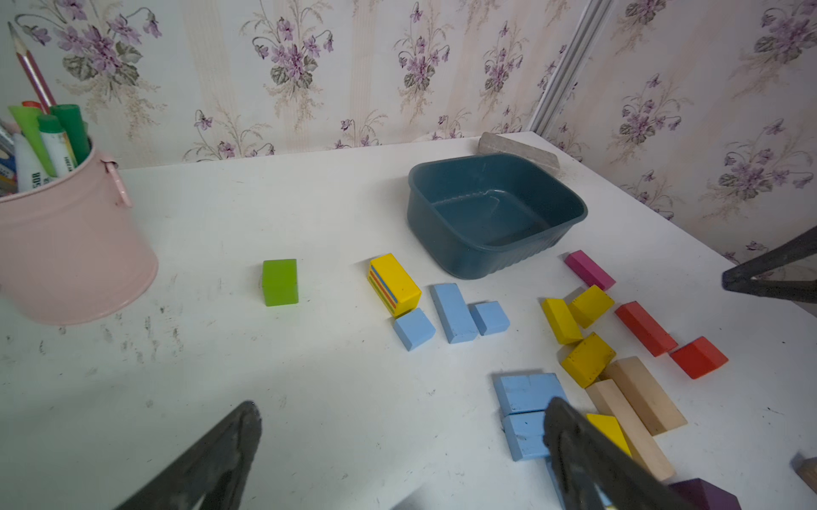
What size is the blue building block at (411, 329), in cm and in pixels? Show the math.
Physical size ~ 3.3 cm
Edges: (399, 337), (428, 319)
Size in the image = sqrt((428 - 399)**2 + (337 - 319)**2) = 34 px
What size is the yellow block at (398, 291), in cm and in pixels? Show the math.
Physical size ~ 6.3 cm
Edges: (376, 258), (411, 310)
Size in the image = sqrt((411 - 376)**2 + (310 - 258)**2) = 63 px
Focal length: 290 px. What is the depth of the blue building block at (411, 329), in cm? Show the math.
Depth = focal length * physical size / size in the image = 290 * 3.3 / 34 = 28.1 cm
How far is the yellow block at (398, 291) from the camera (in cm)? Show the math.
Depth = focal length * physical size / size in the image = 290 * 6.3 / 63 = 29.0 cm
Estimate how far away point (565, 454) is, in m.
0.083
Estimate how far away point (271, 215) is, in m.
0.360
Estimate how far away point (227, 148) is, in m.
0.429
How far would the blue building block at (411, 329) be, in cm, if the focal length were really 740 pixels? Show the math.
Depth = focal length * physical size / size in the image = 740 * 3.3 / 34 = 71.8 cm
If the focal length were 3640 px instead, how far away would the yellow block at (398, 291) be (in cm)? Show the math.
Depth = focal length * physical size / size in the image = 3640 * 6.3 / 63 = 364.0 cm
